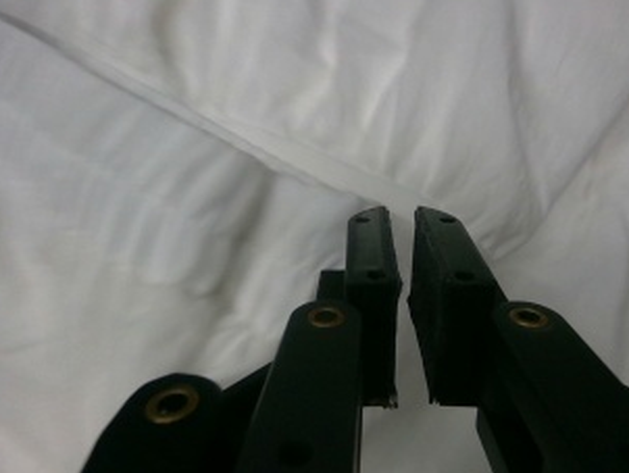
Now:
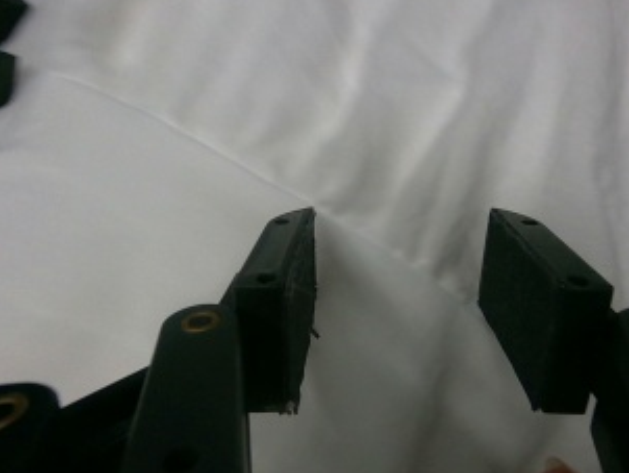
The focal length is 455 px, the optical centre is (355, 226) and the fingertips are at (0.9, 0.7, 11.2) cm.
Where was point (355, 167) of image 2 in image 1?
[335, 121]
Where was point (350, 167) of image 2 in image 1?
[333, 121]
